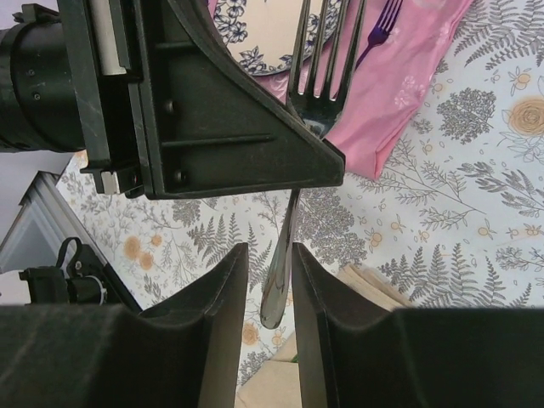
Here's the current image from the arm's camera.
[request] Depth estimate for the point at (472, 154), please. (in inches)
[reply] 14.2 inches
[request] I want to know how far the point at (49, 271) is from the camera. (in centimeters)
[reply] 48.0 centimeters
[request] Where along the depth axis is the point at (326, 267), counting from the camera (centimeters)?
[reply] 41.5 centimeters
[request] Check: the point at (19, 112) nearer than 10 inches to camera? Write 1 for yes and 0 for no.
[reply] 1
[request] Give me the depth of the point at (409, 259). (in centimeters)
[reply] 37.5 centimeters
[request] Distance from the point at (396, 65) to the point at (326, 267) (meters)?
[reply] 0.259 meters
